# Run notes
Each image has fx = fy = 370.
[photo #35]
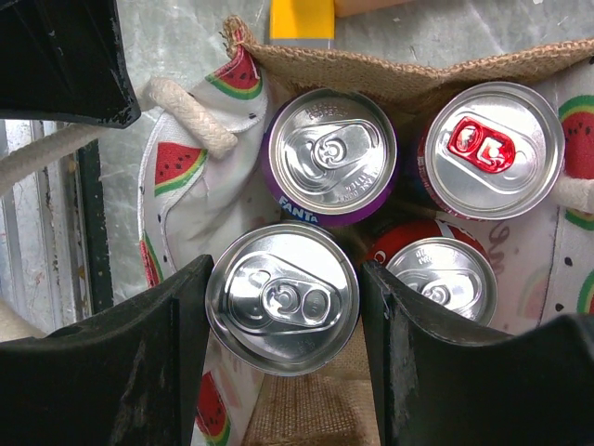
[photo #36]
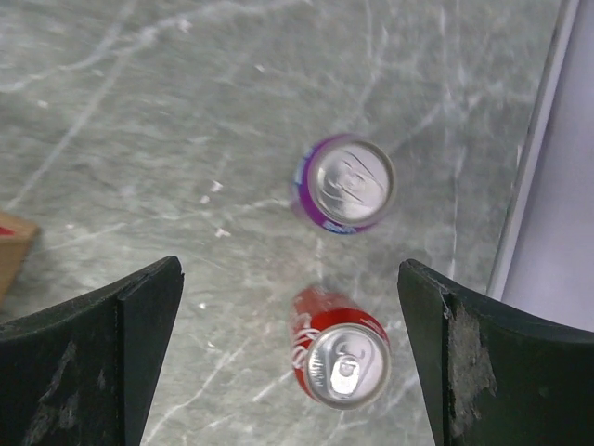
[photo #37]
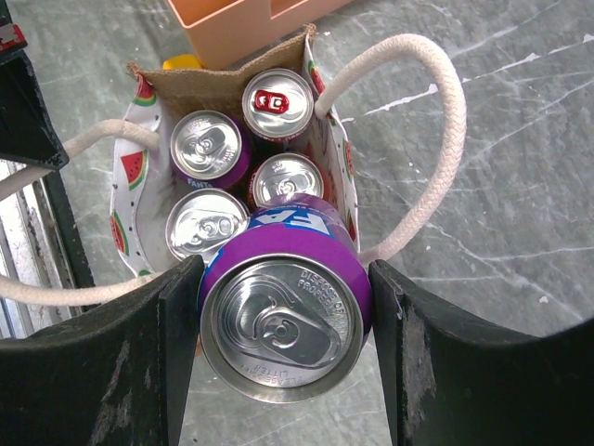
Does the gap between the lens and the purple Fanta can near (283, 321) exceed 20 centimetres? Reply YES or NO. NO
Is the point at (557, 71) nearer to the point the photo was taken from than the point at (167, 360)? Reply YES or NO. NO
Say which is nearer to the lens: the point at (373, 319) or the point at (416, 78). point at (373, 319)
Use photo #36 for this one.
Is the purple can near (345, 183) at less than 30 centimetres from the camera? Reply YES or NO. YES
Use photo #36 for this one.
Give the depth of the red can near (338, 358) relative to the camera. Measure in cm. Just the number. 22.1
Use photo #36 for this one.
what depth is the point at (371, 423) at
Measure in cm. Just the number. 34.2
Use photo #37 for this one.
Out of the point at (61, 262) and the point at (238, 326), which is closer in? point at (238, 326)
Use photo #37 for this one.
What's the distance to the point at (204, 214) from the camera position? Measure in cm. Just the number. 24.1
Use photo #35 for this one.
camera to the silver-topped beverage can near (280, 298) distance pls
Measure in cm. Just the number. 12.9
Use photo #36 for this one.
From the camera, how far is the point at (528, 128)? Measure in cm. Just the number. 35.7
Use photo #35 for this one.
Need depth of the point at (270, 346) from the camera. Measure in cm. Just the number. 13.0
